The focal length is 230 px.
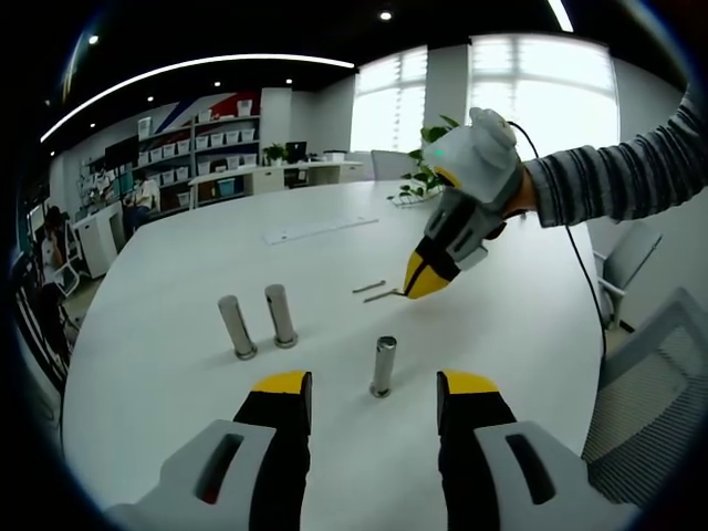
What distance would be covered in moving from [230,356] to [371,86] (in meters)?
4.568

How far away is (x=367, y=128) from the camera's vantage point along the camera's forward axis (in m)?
3.625

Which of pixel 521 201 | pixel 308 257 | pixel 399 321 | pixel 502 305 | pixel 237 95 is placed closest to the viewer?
pixel 521 201

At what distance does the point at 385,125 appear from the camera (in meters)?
3.286

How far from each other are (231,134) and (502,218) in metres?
5.291

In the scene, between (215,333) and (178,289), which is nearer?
(215,333)

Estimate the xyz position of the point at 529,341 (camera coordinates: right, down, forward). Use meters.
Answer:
(0.200, 0.088, 0.232)

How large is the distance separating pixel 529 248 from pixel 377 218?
1.414ft

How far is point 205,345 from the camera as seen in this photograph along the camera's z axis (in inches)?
8.01

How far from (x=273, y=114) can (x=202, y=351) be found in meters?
5.684

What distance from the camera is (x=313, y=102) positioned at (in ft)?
14.988

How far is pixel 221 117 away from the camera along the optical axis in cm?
338.7

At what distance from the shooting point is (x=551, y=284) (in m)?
0.356

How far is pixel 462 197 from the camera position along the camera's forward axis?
0.214 meters

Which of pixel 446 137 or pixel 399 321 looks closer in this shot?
pixel 446 137

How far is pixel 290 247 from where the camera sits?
43.6cm

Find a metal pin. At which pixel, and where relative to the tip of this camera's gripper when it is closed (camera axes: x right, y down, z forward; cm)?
[384, 366], offset (0.8, 1.2, 4.5)

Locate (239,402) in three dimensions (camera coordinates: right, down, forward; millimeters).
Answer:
(-111, 113, 156)
